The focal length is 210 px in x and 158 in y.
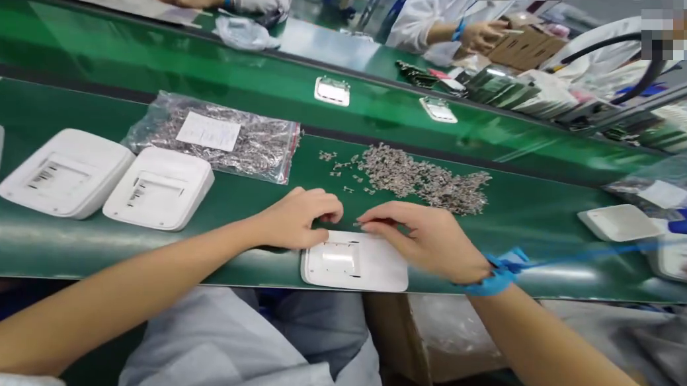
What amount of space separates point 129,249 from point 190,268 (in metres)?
0.095

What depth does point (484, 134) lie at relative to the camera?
1.113m

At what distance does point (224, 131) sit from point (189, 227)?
0.651 ft

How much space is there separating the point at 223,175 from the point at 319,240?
7.52 inches

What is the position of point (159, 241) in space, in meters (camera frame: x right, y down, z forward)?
(-0.223, 0.080, 0.205)

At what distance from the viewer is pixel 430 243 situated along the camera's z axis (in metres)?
0.228

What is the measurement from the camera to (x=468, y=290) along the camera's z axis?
22.7cm

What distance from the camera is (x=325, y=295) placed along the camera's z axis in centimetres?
49.9

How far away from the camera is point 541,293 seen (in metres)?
0.477

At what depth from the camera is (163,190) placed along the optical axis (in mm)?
211

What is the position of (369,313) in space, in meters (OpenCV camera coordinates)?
(0.058, 0.393, 0.536)

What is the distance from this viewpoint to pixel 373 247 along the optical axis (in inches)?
11.71

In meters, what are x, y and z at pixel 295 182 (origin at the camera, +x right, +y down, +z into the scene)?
(-0.090, -0.026, 0.386)

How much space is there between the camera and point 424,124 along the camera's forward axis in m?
1.364

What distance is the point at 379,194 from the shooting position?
1.351 feet
